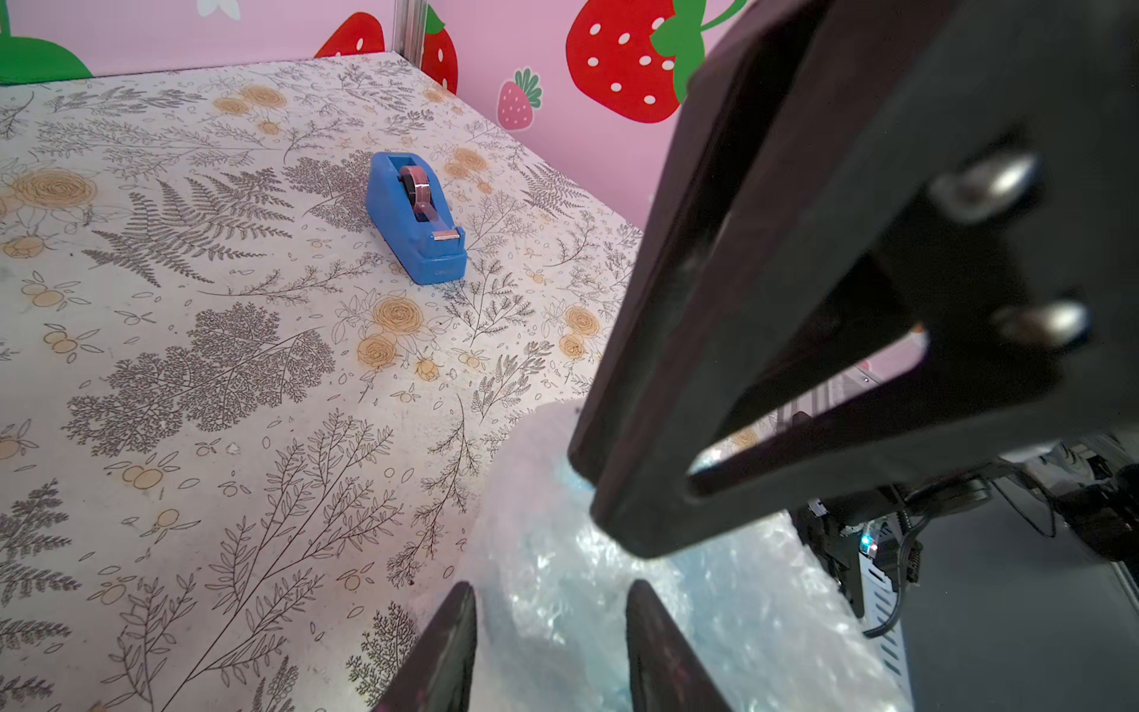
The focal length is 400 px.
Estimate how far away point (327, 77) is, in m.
0.49
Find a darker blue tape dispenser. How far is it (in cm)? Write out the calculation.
Location: (409, 211)
Edge pixels: (381, 234), (445, 202)
Size in the image = sqrt((445 - 381)^2 + (234 - 202)^2) = 72 px
Physical size ≈ 6.3 cm
Distance from the camera = focal length * physical size / size in the image = 400 * 6.3 / 72 = 35.0 cm
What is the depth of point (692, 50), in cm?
48.4
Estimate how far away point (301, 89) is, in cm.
45.0
